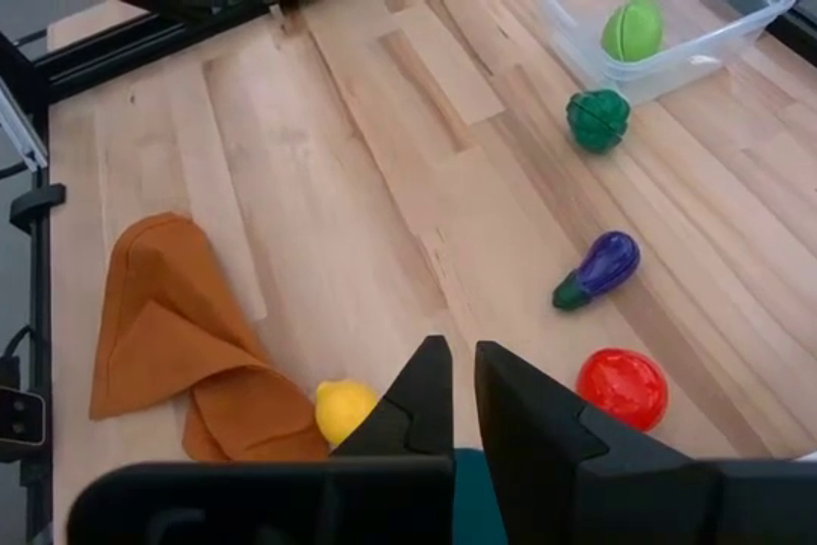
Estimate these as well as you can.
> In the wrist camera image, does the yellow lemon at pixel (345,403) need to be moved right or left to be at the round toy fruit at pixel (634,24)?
right
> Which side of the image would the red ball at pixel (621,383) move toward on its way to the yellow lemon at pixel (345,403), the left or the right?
left
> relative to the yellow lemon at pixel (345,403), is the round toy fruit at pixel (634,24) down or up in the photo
up
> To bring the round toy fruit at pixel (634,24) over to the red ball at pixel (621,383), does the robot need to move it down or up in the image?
down
